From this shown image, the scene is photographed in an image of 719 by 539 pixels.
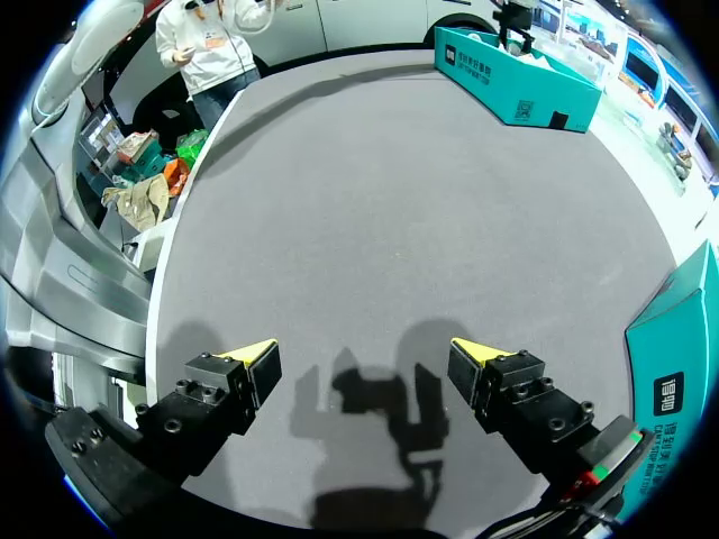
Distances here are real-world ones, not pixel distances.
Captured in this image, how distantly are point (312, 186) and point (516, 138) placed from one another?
0.356 meters

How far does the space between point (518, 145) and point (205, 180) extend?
0.574 meters

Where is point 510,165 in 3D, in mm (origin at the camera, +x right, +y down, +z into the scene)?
(217, -138, 287)

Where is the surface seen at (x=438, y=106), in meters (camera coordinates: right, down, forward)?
(0.145, -0.298, 0.381)

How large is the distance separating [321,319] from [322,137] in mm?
298

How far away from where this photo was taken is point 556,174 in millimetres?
272

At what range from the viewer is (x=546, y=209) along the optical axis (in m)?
0.244

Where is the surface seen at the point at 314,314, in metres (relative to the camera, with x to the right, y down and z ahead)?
(-0.049, 0.054, 0.221)

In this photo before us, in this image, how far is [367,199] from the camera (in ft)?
0.919

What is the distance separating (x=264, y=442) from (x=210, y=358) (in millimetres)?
176

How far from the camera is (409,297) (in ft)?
0.717

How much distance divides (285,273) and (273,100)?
20.83 inches

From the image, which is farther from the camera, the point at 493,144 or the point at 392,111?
the point at 392,111

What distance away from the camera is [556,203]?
0.247m

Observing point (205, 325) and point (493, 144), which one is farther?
point (493, 144)

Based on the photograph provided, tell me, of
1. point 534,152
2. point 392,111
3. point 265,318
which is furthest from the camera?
point 392,111

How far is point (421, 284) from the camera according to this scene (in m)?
0.223

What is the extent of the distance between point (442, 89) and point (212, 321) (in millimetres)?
613

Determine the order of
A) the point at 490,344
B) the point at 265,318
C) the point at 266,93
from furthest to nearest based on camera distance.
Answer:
1. the point at 266,93
2. the point at 265,318
3. the point at 490,344

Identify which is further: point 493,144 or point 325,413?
point 493,144

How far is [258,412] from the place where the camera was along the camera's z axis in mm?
178

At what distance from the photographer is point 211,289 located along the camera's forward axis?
0.250 m

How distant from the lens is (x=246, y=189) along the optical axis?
1.067 ft
